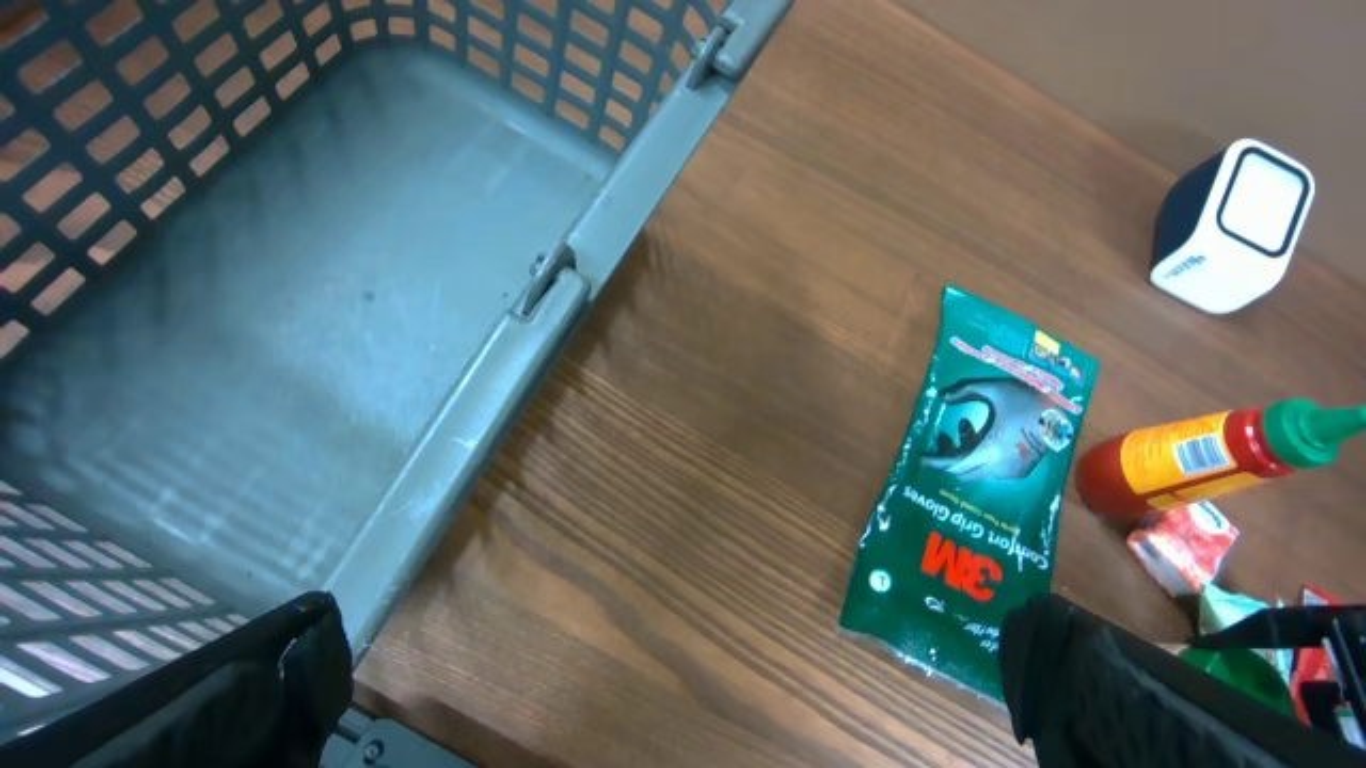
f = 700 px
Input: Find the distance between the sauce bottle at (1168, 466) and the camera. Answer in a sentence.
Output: The sauce bottle at (1168, 466) sits 46.0cm from the camera.
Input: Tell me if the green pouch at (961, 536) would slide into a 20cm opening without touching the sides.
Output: yes
